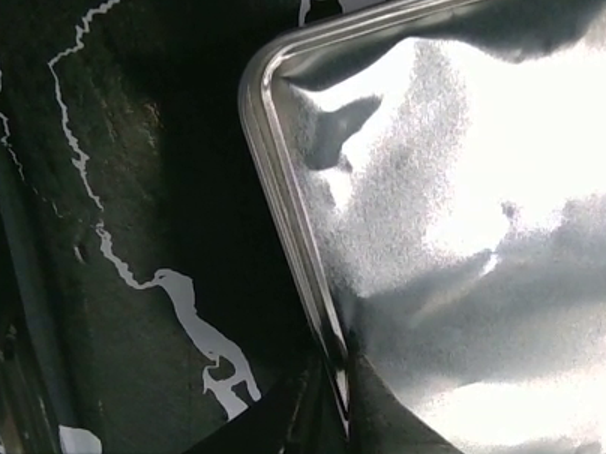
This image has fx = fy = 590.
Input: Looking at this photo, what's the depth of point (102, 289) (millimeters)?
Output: 135 mm
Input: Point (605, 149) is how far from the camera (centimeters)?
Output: 12.9 cm
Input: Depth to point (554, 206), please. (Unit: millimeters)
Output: 133 mm
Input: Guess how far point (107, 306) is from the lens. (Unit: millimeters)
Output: 137 mm
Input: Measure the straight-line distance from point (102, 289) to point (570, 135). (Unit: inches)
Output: 4.3 in
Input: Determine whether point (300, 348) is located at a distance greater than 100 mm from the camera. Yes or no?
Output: yes
